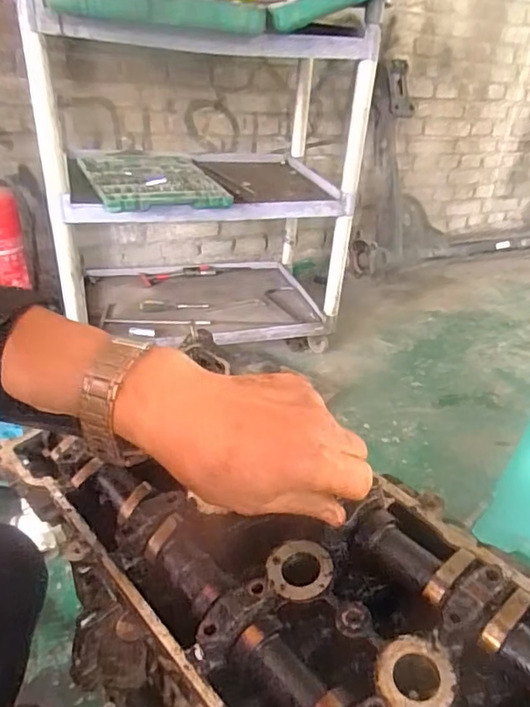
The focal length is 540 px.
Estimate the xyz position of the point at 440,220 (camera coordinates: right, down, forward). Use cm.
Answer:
(73.2, -54.2, 224.3)

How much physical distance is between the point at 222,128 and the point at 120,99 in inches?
12.83

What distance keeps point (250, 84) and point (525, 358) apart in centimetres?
115.1

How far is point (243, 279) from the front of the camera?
5.481ft

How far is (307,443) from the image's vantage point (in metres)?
0.273

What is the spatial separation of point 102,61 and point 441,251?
47.39 inches

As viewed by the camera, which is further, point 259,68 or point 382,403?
point 259,68

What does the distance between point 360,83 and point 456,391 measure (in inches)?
31.22

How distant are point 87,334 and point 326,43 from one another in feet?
3.450

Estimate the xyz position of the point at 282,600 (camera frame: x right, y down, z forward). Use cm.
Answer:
(1.0, 14.5, 30.8)

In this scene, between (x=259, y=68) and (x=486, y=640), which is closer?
(x=486, y=640)

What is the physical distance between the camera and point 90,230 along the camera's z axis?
63.07 inches

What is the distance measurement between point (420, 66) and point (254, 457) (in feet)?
6.467

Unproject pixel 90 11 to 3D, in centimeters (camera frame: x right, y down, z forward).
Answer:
(-28.5, -56.0, 95.7)

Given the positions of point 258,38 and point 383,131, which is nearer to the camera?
point 258,38

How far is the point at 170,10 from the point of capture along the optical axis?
3.252ft

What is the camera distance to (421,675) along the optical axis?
26.5cm

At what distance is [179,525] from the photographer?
0.334m

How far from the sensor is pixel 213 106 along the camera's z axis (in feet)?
5.444

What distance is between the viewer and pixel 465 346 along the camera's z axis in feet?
5.357

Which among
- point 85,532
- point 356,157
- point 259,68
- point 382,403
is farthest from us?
point 259,68

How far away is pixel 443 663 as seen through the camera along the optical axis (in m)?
0.266

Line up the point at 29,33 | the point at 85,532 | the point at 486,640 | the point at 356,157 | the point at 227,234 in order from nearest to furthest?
the point at 486,640, the point at 85,532, the point at 29,33, the point at 356,157, the point at 227,234
